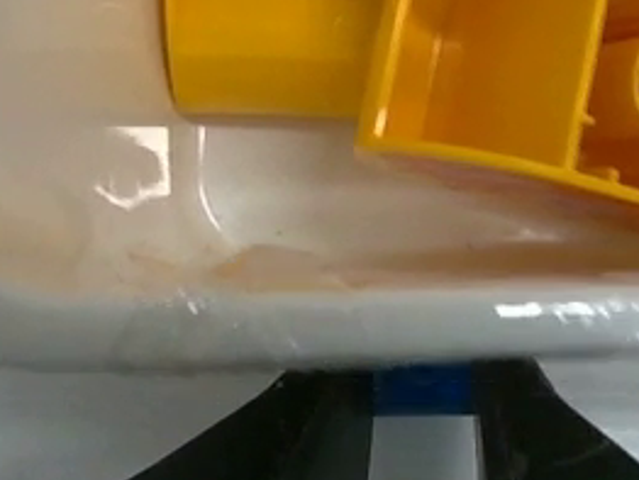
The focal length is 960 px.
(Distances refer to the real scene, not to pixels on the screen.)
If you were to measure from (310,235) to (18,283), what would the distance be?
0.09 meters

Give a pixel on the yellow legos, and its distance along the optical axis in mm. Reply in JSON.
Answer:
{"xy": [581, 67], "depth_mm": 107}

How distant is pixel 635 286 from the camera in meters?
0.07

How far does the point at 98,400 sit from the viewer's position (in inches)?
6.08

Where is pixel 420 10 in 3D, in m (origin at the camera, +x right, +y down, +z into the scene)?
(0.013, -0.029, 0.121)

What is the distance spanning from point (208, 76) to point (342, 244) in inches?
1.35

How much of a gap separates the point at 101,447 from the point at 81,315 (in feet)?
0.31

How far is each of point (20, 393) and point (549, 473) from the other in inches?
3.81

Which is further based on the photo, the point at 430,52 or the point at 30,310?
the point at 430,52

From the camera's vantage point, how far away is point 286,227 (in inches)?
6.09

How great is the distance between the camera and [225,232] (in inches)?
6.04

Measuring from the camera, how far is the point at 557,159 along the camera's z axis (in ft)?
0.35

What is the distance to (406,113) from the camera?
120mm

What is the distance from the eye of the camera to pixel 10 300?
0.211 ft

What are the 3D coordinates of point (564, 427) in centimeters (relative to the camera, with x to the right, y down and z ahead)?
(2.5, 1.9, 9.5)

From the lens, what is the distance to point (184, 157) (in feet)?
0.49
